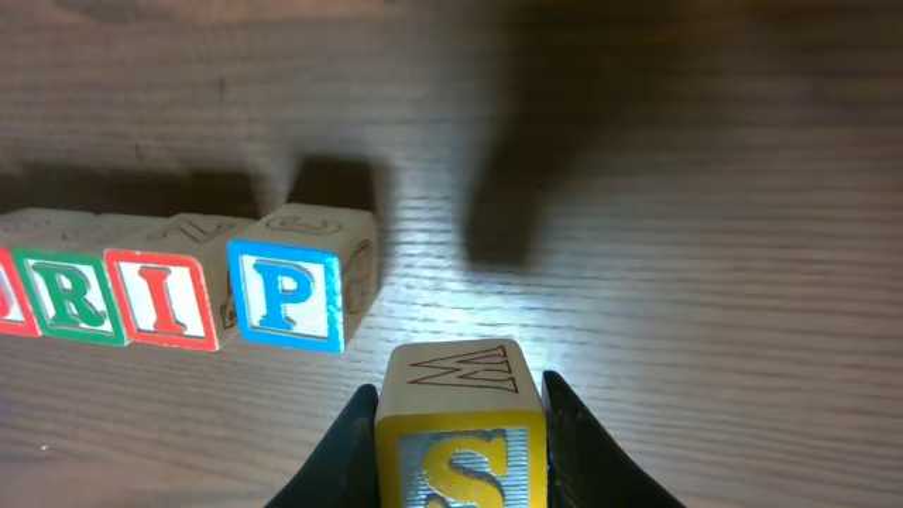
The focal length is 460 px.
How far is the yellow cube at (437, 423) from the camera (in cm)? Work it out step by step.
Actual size ≈ 2.9 cm
Opposite edges: (376, 423), (543, 423)
Size in pixels = 543 − 376 = 167 px
Depth = focal length × actual size ÷ size in pixels = 460 × 2.9 ÷ 167 = 8.0 cm
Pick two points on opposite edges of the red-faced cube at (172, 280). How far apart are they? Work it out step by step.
Actual size ≈ 3.9 cm
Opposite edges: (165, 344), (181, 215)
Size in pixels = √((181 − 165)² + (344 − 215)²) = 130 px
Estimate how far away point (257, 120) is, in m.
0.132
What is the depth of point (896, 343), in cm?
12.5
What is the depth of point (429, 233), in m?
0.136
